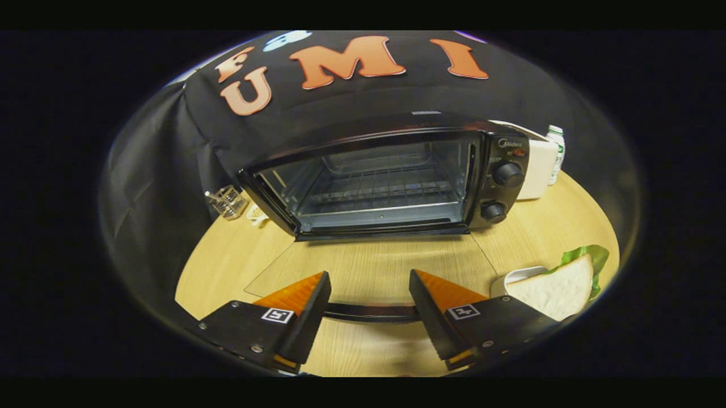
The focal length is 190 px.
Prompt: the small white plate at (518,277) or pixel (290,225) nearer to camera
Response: It looks like the small white plate at (518,277) is nearer.

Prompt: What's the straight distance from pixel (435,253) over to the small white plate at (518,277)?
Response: Estimated: 13 centimetres.

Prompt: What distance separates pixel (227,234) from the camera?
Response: 47 centimetres from the camera.

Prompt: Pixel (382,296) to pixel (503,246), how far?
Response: About 20 centimetres apart.

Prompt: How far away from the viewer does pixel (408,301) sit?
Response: The depth is 21 centimetres.

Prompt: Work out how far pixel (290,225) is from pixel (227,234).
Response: Best guess: 36 centimetres.

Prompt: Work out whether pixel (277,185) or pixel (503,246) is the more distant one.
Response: Pixel (277,185) sits farther back.

